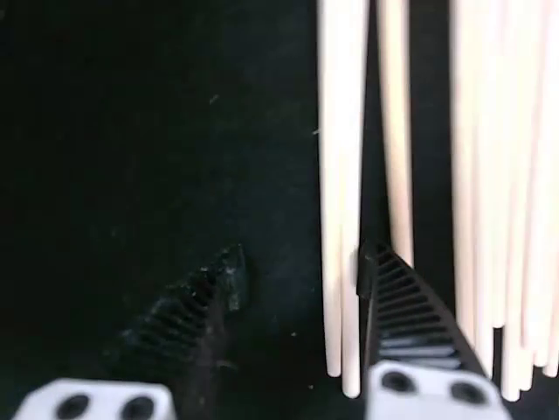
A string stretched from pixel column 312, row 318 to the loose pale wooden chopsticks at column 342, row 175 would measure 0.05 metres.
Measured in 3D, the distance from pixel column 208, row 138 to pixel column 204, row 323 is 0.05 metres.
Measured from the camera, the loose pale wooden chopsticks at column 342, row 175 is 0.12 metres away.
